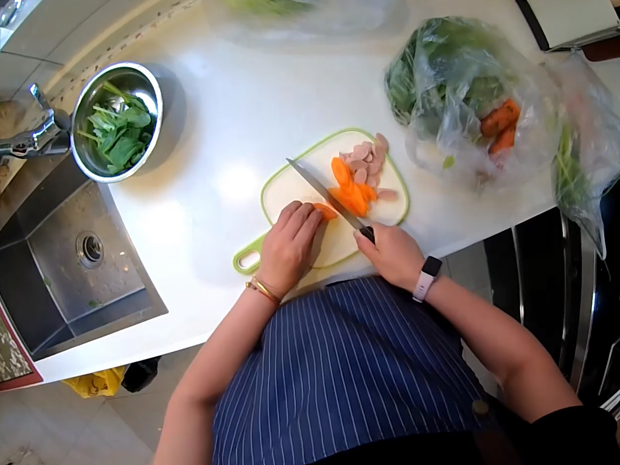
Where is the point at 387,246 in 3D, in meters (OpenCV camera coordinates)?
(0.104, 0.019, 0.401)

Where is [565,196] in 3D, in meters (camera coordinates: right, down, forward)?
(0.469, -0.076, 0.410)

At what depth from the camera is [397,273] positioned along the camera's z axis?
0.39m

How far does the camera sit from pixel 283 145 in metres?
0.43

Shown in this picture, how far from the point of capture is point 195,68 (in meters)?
0.40

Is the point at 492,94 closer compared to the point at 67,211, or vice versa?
the point at 492,94

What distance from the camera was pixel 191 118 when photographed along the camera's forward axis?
43.0 cm

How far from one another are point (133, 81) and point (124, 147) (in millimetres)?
151

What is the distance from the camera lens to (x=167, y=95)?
427 millimetres

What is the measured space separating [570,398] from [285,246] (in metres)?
0.39

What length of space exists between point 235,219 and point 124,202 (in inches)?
8.54

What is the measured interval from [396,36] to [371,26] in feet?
0.16

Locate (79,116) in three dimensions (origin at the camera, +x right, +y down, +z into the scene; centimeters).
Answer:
(-38.5, -20.5, 37.7)

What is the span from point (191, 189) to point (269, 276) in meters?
0.19

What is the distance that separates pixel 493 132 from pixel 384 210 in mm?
225

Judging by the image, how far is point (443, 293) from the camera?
35.8 cm

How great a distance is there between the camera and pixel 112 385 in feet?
2.34

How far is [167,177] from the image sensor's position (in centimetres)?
45.4

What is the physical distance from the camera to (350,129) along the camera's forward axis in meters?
0.43
